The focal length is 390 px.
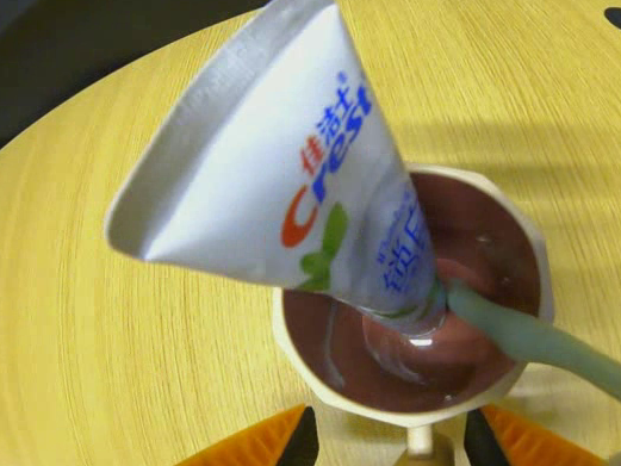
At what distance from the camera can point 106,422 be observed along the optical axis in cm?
27.2

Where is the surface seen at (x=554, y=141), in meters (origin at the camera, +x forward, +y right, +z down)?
(0.240, 0.181, -0.085)

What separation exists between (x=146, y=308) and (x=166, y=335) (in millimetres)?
37

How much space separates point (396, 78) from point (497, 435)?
11.92 inches

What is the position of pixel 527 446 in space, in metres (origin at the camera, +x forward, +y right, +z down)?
(0.087, 0.064, 0.076)

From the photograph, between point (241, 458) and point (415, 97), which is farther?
point (415, 97)

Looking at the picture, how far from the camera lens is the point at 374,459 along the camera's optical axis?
204 mm

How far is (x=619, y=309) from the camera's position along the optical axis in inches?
7.45

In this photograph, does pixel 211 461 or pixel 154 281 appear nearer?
pixel 211 461

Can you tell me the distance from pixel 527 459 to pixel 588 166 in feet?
0.81

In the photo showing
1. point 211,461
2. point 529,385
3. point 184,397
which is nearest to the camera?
point 211,461

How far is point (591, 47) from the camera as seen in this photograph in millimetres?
252

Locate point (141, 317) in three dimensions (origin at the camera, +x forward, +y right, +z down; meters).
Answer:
(0.312, -0.156, 0.081)

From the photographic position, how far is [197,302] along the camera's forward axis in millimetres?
300

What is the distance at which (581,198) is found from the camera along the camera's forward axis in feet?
0.73

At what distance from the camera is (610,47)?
0.25m

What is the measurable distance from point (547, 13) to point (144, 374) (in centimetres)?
54.4

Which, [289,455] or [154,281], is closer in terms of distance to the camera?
[289,455]

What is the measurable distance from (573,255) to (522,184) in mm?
69

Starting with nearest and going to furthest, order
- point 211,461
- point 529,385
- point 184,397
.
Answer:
point 211,461 < point 529,385 < point 184,397

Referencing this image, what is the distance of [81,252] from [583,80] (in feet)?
1.72

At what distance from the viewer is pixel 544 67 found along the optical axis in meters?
0.26

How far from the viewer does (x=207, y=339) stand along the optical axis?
284 mm
